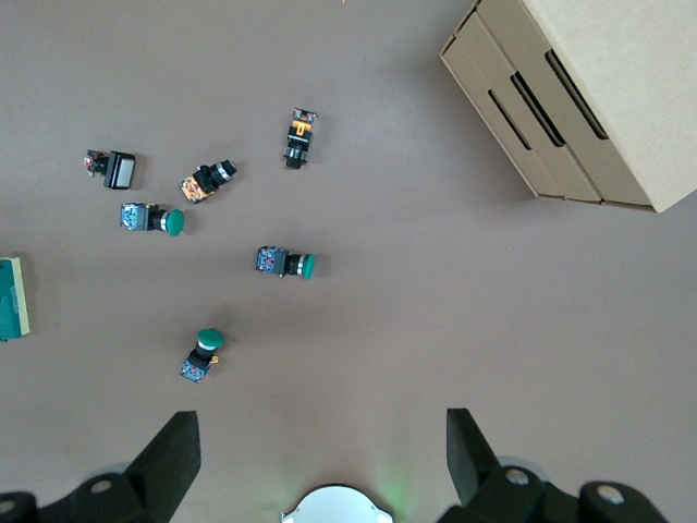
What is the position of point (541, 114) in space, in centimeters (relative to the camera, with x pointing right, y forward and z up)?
(19.4, 42.7, 15.1)

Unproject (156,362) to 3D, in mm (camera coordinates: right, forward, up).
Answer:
(-307, 660, -156)

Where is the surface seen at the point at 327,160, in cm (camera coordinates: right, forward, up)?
(-3.4, 59.3, 14.4)

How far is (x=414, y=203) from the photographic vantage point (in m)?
0.604

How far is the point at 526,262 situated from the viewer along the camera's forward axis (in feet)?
2.031

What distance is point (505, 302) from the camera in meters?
0.632

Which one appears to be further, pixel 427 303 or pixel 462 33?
pixel 427 303

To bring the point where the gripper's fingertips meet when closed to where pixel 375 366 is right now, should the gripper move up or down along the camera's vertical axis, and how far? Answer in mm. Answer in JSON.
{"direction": "down", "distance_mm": 101}

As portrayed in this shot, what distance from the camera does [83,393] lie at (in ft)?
2.210

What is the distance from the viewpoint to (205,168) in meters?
0.577

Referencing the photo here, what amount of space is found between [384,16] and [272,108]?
0.191 metres

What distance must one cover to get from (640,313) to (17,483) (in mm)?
1049

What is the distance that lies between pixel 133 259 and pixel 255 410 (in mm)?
300

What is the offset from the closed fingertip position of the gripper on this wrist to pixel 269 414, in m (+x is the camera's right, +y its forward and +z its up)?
(-0.120, 0.512, -0.184)

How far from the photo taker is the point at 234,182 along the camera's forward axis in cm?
60.1

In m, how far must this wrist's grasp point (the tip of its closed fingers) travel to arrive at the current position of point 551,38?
0.335

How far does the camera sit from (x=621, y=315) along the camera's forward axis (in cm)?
63.3

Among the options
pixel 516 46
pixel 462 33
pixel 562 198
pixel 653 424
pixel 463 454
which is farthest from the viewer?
pixel 653 424

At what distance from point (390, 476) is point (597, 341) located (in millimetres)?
395

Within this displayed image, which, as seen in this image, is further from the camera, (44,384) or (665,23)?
(44,384)

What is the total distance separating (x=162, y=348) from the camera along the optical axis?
0.655m

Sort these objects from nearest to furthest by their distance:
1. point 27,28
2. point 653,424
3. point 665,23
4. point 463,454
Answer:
1. point 463,454
2. point 665,23
3. point 27,28
4. point 653,424

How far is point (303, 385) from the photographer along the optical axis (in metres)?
0.665

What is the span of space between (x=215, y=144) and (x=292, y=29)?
0.610 ft

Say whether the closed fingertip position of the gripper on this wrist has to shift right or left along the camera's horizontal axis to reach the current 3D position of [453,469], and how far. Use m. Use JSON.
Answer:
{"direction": "right", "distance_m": 0.045}

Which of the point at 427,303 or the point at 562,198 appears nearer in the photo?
the point at 562,198

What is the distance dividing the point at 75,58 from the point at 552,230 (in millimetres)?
708
